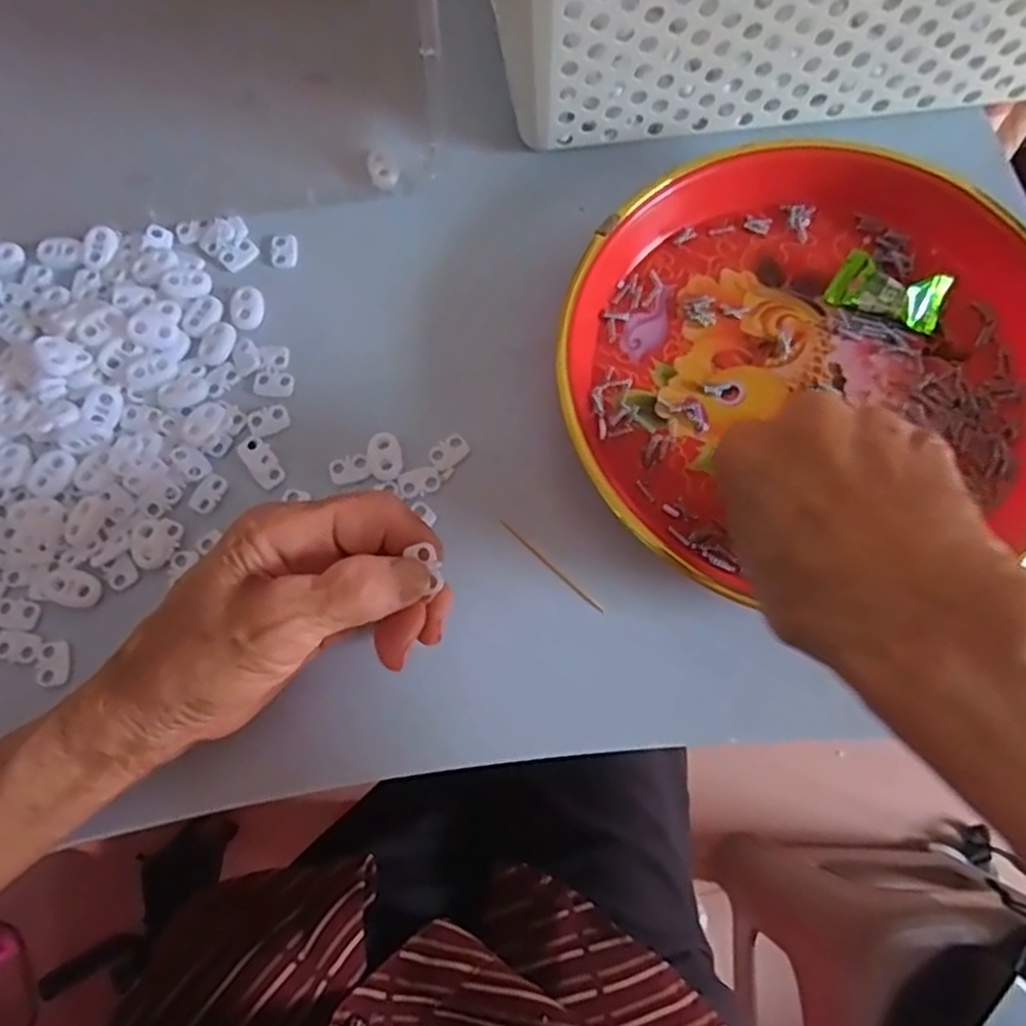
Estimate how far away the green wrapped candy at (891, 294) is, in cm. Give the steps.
Opposite edges: (836, 273), (944, 307)
Real span: about 5.2 cm
Span in the image = sqrt((944 - 836)^2 + (307 - 273)^2) = 113 px
Focal length: about 740 px
Distance = focal length * real span / span in the image = 740 * 5.2 / 113 = 34.1 cm
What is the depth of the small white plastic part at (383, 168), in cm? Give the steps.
Opposite edges: (382, 151), (382, 191)
Real span: about 2.0 cm
Span in the image = 191 - 151 = 40 px
Distance = focal length * real span / span in the image = 740 * 2.0 / 40 = 37.0 cm
